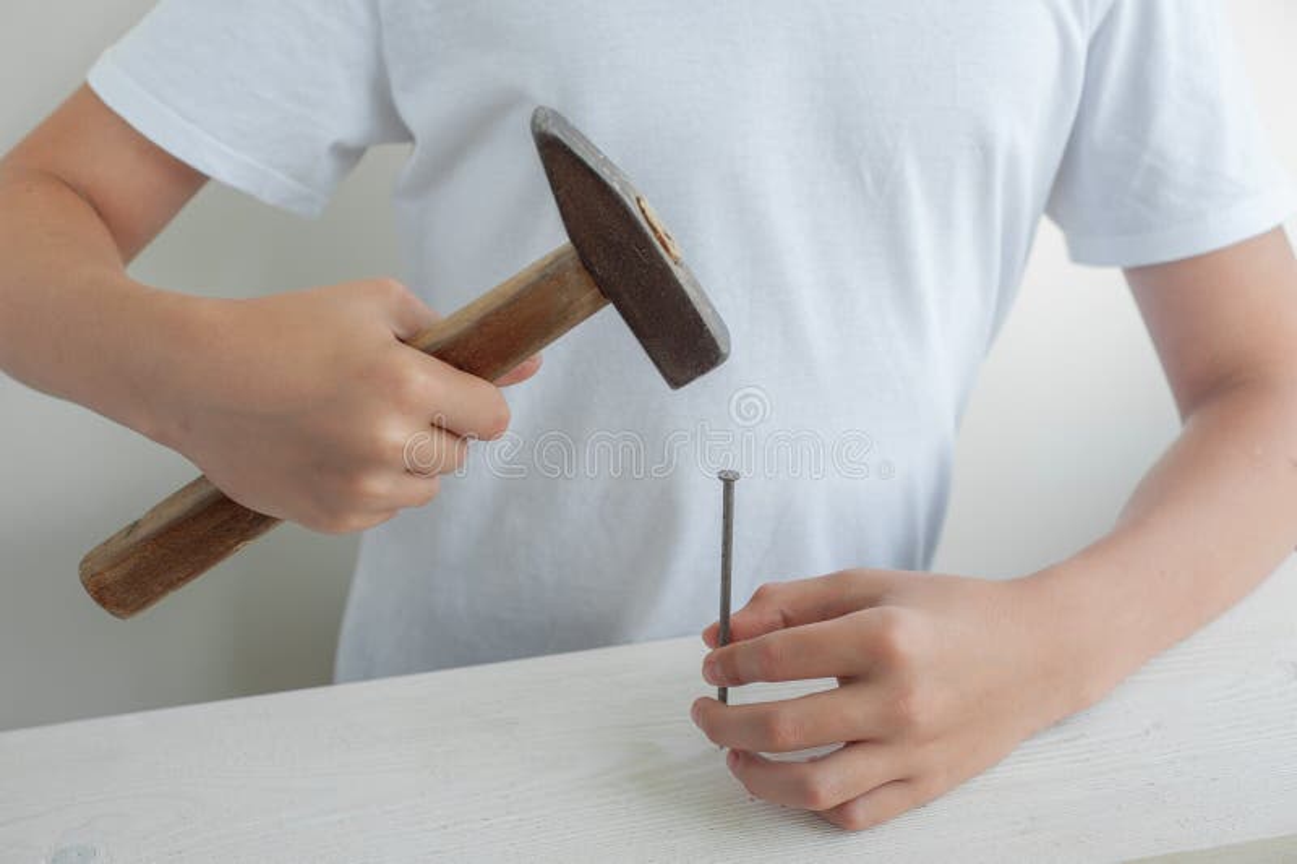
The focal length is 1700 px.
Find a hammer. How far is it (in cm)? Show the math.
Position in the image: (470, 346)
Edges: (91, 594), (665, 229)
Size in the image = √((665 − 91)² + (594 − 229)²) = 680 px
True size ≈ 24.8 cm
Depth = focal length × true size ÷ size in the image = 1700 × 24.8 ÷ 680 = 62.0 cm
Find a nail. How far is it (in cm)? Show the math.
Position in the image: (725, 564)
Edges: (722, 701), (728, 470)
Size in the image = √((728 − 722)² + (701 − 470)²) = 231 px
True size ≈ 8.8 cm
Depth = focal length × true size ÷ size in the image = 1700 × 8.8 ÷ 231 = 64.8 cm
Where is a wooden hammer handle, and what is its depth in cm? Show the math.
Position in the image: (232, 527)
Edges: (91, 595), (587, 274)
Size in the image = √((587 − 91)² + (595 − 274)²) = 591 px
True size ≈ 23.0 cm
Depth = focal length × true size ÷ size in the image = 1700 × 23.0 ÷ 591 = 66.2 cm
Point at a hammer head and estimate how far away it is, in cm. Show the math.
Position in the image: (629, 253)
Edges: (535, 111), (704, 373)
Size in the image = √((704 − 535)² + (373 − 111)²) = 312 px
True size ≈ 11.0 cm
Depth = focal length × true size ÷ size in the image = 1700 × 11.0 ÷ 312 = 59.9 cm
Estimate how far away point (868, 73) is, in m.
0.728
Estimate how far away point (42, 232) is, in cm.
67.6
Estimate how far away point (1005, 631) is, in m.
0.652
